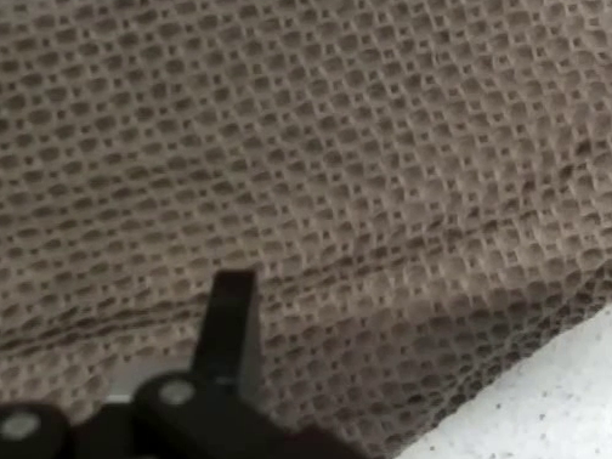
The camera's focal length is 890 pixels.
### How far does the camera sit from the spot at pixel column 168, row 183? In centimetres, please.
19.4 cm

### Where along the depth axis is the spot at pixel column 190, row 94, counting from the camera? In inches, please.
7.4 in

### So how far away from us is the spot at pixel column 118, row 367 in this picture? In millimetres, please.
201 mm

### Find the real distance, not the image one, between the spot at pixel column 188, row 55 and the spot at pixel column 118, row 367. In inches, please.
2.8 in

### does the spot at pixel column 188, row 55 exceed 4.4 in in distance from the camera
yes

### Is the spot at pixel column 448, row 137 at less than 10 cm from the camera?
no

